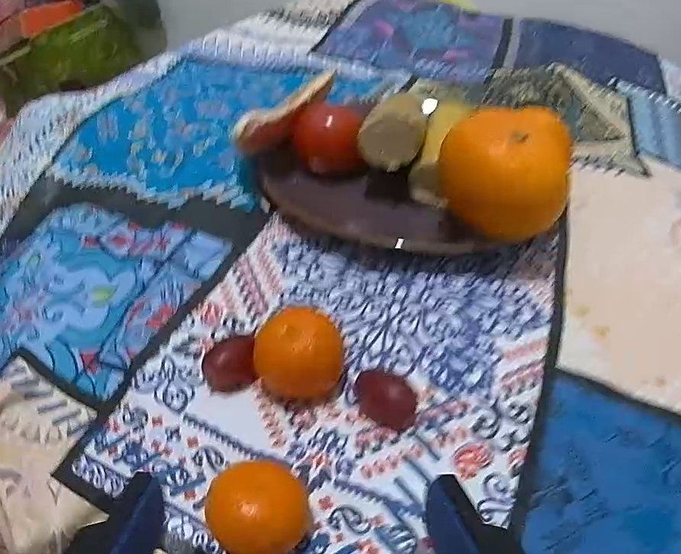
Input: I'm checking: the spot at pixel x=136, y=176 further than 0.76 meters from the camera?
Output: no
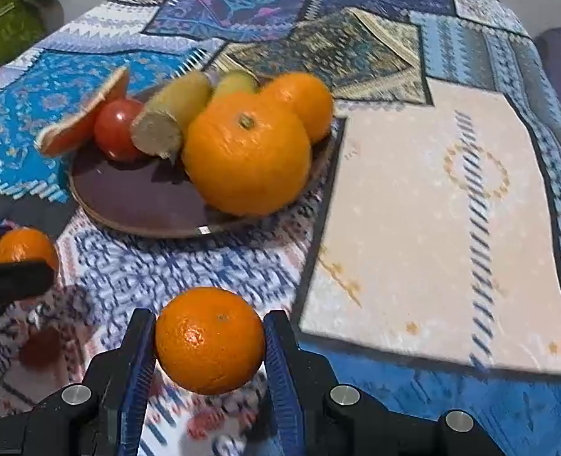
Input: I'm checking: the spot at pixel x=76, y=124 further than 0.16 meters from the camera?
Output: yes
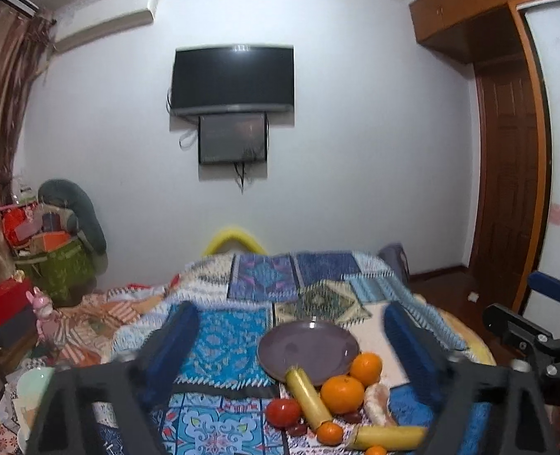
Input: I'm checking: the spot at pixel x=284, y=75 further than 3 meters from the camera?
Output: no
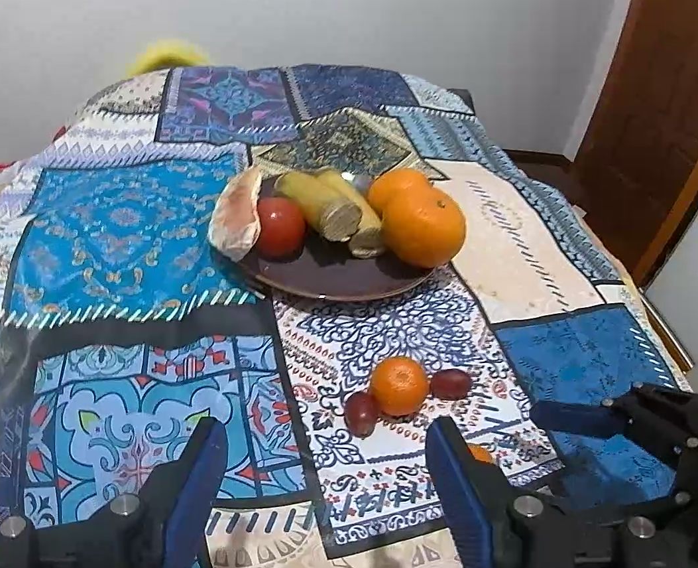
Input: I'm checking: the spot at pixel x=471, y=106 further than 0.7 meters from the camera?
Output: yes
